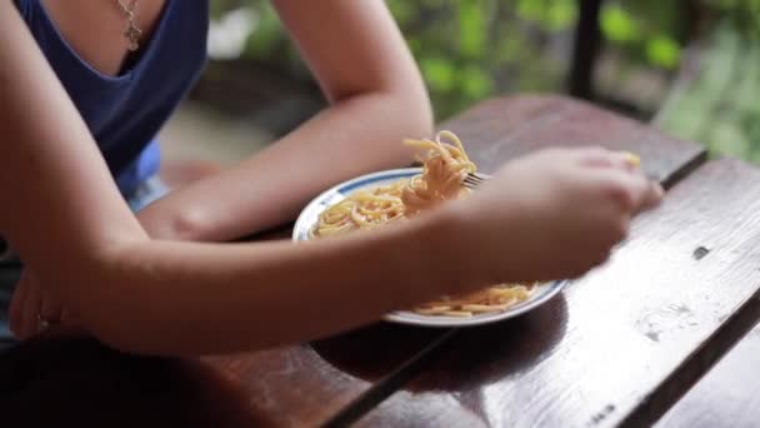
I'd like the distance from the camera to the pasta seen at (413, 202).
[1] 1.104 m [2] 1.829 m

1

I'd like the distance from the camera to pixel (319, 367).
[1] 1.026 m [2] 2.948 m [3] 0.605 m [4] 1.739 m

1

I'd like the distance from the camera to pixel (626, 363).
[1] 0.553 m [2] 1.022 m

2

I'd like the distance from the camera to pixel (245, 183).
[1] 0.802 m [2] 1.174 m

2

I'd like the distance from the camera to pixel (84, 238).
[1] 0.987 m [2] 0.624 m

1

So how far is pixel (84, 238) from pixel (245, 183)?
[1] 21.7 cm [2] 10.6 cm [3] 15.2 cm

1

